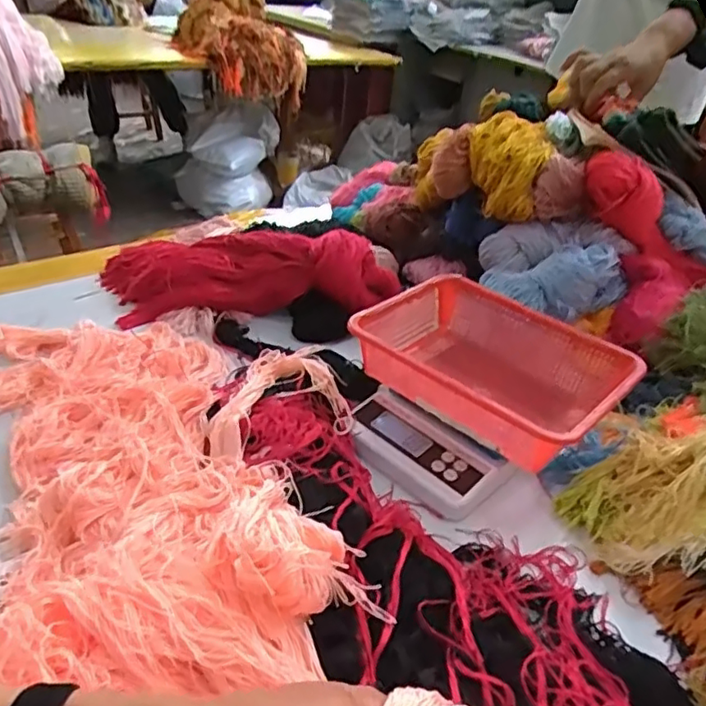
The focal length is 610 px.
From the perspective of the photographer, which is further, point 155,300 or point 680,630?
point 155,300

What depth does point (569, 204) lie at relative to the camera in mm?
799

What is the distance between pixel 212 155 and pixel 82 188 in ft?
2.624

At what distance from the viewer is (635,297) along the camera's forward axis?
748 millimetres

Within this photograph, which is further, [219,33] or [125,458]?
[219,33]

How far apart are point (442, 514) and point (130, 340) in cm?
40.6

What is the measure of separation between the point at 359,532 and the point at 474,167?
546 mm

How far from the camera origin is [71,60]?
1.954 m

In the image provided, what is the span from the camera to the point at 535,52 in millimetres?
2556

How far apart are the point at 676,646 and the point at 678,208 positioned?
1.837ft

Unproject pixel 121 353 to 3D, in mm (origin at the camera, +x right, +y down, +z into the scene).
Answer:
(-260, 0, 684)

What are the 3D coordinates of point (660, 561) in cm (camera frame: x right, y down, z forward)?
(25.1, 17.0, 49.6)

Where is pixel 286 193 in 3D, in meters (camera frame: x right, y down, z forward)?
(-0.299, -0.722, 2.751)

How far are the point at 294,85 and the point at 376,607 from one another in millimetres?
2369

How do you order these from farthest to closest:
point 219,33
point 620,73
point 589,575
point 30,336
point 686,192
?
point 219,33
point 620,73
point 686,192
point 30,336
point 589,575

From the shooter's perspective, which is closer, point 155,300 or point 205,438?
point 205,438

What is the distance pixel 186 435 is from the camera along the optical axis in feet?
1.800

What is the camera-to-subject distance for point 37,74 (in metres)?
1.784

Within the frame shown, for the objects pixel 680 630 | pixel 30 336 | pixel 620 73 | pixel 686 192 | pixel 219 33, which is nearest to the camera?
pixel 680 630

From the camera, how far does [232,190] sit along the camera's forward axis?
8.878 ft

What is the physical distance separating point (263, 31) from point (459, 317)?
189.5 cm

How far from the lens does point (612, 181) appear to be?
2.461ft

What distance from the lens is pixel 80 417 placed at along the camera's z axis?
0.586m
